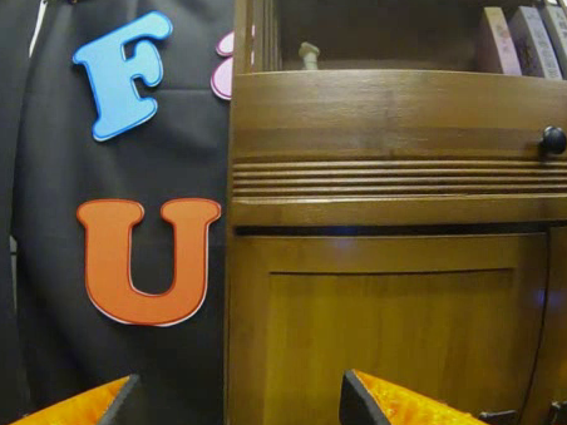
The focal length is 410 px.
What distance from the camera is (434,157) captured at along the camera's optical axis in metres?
0.295

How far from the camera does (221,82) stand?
2.579ft

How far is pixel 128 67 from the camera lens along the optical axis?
0.784 metres

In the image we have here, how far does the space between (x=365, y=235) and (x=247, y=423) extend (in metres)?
0.204

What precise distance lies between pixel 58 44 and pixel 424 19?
0.826m

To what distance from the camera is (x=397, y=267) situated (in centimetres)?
29.1

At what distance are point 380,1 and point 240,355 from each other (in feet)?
2.363

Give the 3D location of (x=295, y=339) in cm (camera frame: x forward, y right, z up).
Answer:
(29.5, 1.0, -11.1)

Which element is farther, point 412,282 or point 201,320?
point 201,320

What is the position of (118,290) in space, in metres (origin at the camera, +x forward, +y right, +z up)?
(0.729, -0.322, -0.177)

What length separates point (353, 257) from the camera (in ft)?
0.959

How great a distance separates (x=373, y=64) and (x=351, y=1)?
151mm

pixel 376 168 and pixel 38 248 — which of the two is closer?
pixel 376 168

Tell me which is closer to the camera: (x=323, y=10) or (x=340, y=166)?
(x=340, y=166)

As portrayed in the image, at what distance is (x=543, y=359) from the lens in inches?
11.18

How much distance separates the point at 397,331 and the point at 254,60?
1.018 ft

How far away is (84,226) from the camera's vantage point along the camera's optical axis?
733 millimetres

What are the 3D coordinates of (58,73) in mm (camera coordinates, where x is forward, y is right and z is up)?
(763, -512, 362)

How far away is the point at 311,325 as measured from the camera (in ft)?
0.967

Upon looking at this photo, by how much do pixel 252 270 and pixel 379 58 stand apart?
1.895ft

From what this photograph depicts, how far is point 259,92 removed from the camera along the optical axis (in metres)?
0.315
